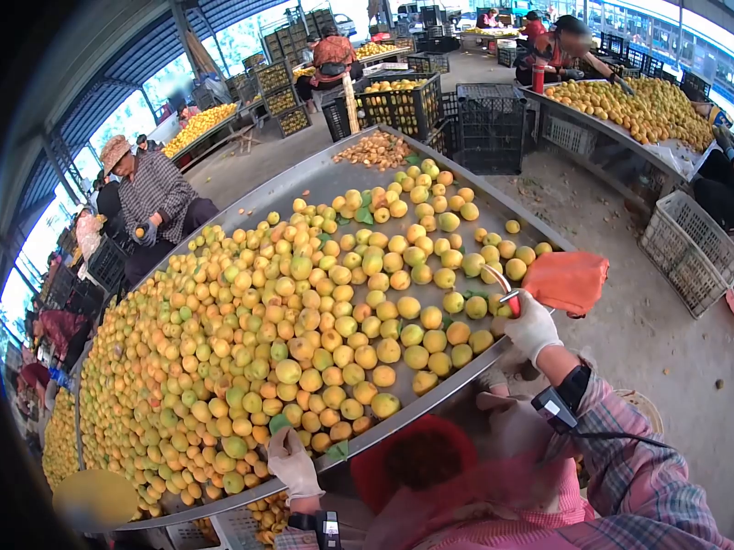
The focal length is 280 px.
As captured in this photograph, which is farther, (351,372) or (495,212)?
(495,212)

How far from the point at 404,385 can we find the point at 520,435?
23.7cm

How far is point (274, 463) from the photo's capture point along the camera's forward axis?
376mm

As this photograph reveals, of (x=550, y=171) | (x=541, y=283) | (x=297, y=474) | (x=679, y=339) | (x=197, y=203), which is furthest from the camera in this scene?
(x=550, y=171)

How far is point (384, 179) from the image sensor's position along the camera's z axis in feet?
3.038

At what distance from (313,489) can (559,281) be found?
0.577 meters

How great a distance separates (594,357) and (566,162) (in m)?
1.227

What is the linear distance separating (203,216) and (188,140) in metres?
2.539

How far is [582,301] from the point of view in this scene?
0.412m

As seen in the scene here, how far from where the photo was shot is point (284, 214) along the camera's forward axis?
108.6 centimetres

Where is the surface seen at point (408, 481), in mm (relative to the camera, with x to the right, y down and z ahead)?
(88, 574, 624)

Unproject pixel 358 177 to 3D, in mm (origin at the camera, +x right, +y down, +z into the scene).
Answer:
(-37, -345, 967)

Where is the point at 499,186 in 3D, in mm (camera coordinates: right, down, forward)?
(682, -477, 1314)

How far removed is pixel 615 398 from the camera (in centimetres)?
23.0

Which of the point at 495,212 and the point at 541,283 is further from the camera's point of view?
the point at 495,212

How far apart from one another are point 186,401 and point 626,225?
1.894 meters

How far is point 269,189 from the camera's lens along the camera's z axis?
3.580 feet

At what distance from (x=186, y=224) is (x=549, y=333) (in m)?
1.544

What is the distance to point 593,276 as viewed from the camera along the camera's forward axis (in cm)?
40.1

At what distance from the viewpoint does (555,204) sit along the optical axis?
1167mm

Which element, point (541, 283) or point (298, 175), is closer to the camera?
point (541, 283)

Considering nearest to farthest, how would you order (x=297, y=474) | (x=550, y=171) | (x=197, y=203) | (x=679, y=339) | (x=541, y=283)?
(x=297, y=474), (x=541, y=283), (x=679, y=339), (x=197, y=203), (x=550, y=171)

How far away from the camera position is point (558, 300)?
17.43 inches
